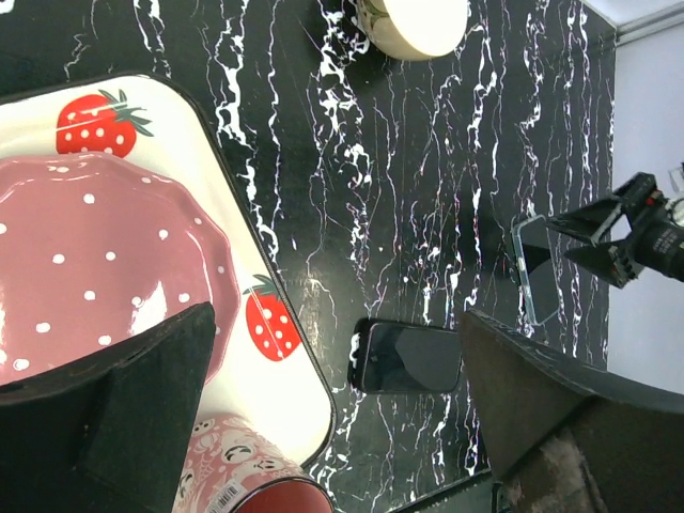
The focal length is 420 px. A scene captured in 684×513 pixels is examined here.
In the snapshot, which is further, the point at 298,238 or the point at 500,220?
the point at 500,220

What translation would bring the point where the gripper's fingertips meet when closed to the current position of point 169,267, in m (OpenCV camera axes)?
(-0.126, -0.014, 0.156)

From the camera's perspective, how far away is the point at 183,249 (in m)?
0.309

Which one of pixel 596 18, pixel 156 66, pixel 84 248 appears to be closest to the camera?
pixel 84 248

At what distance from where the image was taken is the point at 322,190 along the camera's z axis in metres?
0.396

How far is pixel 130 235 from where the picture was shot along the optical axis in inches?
11.38

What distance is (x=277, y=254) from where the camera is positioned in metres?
0.371

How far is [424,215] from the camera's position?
475 millimetres

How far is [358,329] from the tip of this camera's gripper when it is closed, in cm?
28.1

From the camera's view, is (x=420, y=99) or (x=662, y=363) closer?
(x=420, y=99)

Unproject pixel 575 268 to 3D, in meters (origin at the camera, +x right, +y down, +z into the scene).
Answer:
(0.379, 0.014, 0.676)

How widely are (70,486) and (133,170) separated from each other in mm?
250

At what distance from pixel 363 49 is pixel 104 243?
30.6 cm

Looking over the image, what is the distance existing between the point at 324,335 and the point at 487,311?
0.253 metres

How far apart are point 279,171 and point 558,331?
0.519m

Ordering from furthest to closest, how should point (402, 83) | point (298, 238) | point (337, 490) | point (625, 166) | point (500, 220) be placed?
point (625, 166)
point (500, 220)
point (402, 83)
point (337, 490)
point (298, 238)

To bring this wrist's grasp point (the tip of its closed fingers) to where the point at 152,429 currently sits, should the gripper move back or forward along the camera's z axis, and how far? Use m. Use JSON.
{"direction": "back", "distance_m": 0.050}

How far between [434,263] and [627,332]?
53.7 cm

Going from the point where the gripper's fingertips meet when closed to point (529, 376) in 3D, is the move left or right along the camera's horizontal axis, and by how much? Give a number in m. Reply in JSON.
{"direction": "right", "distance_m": 0.044}

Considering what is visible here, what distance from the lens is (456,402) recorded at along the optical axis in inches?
20.26

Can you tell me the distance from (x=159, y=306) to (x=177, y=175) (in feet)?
0.321

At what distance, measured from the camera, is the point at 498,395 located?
11.2cm

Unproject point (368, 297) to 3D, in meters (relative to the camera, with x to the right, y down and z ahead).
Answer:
(0.025, 0.038, 0.430)

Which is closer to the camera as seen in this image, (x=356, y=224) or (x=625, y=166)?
(x=356, y=224)

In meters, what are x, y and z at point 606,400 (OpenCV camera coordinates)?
(0.044, 0.023, 0.069)

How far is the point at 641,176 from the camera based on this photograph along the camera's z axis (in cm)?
47.7

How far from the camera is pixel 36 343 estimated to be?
260mm
